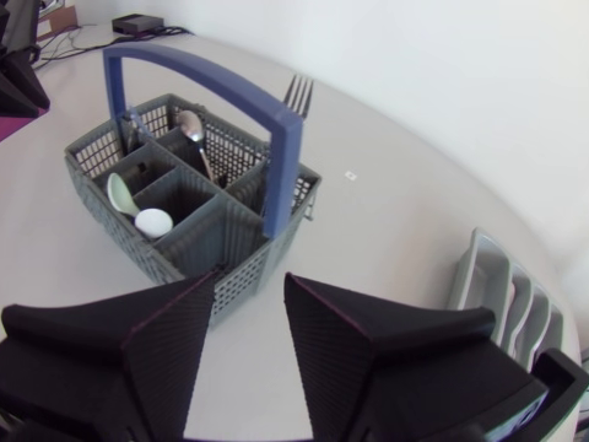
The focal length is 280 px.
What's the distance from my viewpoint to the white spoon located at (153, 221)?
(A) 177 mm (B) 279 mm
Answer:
(A) 177 mm
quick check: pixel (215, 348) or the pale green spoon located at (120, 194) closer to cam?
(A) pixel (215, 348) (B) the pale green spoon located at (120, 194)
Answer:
(B) the pale green spoon located at (120, 194)
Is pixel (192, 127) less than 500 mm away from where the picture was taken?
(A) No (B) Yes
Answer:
(B) Yes
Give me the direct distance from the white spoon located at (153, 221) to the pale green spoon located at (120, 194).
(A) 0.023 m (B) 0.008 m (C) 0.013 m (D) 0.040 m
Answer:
(D) 0.040 m
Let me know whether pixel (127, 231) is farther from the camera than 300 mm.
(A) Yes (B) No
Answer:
(B) No
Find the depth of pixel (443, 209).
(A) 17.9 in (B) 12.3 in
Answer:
(A) 17.9 in
